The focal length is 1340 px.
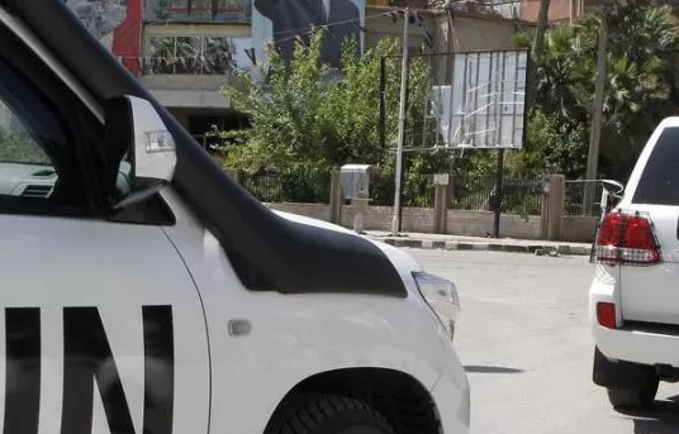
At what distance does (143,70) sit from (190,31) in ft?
8.85

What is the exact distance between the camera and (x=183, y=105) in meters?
58.5

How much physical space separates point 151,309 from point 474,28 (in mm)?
52693

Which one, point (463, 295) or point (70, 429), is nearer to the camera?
point (70, 429)

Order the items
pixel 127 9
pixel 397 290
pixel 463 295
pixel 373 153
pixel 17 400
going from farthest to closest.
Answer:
1. pixel 127 9
2. pixel 373 153
3. pixel 463 295
4. pixel 397 290
5. pixel 17 400

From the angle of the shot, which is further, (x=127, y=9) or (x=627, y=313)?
(x=127, y=9)

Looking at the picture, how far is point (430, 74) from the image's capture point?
1794 inches

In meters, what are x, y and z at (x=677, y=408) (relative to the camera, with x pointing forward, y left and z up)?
(8.54, -2.14, -1.21)

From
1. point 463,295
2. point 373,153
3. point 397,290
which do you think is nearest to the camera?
point 397,290

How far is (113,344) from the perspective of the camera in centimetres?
277

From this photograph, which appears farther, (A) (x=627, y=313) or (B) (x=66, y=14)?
(A) (x=627, y=313)

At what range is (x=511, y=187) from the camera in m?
37.7

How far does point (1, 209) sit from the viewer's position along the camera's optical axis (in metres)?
2.65

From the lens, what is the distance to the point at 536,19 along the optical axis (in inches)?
2216

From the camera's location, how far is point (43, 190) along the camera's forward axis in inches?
111

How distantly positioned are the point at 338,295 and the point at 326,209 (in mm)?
37468

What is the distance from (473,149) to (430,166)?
2675 mm

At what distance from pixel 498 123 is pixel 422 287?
32602mm

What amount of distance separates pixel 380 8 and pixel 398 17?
3742mm

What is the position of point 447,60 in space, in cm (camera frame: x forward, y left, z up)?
(5362, -433, 628)

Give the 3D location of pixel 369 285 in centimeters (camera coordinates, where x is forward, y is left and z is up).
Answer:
(357, -8, -18)

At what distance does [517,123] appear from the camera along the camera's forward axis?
35.6 metres

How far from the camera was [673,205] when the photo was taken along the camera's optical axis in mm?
7718
